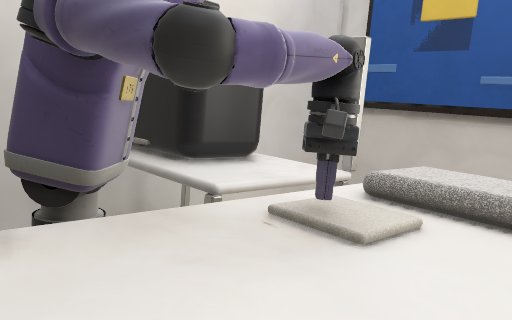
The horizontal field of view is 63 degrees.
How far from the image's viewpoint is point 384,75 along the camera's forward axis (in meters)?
2.858

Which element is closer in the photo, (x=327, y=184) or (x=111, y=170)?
(x=327, y=184)

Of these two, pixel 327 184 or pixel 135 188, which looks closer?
pixel 327 184

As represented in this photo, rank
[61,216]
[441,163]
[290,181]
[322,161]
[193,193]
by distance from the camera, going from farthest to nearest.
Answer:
[441,163] → [193,193] → [290,181] → [61,216] → [322,161]

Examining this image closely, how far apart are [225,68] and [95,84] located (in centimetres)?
30.9

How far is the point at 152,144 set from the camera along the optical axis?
4.762 ft

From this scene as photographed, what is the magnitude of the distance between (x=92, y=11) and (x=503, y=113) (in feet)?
8.216

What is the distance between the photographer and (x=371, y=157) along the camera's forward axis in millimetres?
3037

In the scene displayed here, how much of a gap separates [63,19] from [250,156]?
3.822 ft

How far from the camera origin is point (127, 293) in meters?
0.320

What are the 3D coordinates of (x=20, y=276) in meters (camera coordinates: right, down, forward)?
(-0.188, 0.093, 0.333)

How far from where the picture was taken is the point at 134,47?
0.410 metres

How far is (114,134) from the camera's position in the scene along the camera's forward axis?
26.80 inches

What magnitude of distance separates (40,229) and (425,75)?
8.667 ft

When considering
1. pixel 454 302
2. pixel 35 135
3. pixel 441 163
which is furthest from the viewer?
pixel 441 163

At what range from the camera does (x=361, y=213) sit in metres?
0.581

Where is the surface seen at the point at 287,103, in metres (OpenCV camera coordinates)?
(0.219, -0.392, 2.893)

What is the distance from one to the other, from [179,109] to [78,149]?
2.294 ft

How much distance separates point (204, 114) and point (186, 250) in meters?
0.930

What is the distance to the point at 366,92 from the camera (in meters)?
2.961

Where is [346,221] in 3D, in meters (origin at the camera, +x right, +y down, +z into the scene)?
(0.115, 0.078, 0.531)

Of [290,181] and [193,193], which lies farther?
[193,193]

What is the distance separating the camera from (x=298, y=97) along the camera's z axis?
116.74 inches
